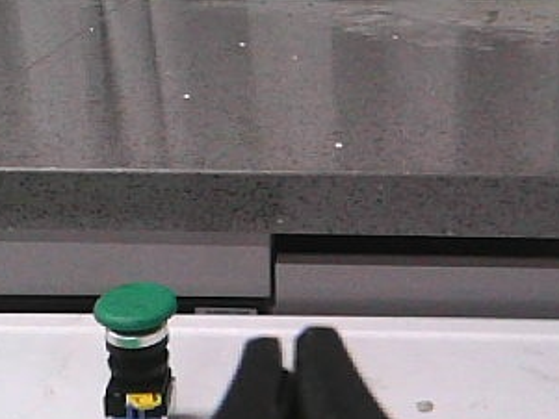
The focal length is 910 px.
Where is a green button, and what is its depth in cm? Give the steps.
Position in the image: (132, 308)
Edge pixels: (93, 307), (175, 307)
Apparent span = 175 - 93 = 82 px
Real span ≈ 3.8 cm
Distance = focal length × real span / apparent span = 910 × 3.8 / 82 = 42.2 cm
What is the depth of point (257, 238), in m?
0.563
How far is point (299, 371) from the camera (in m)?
0.100
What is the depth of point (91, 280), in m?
0.580
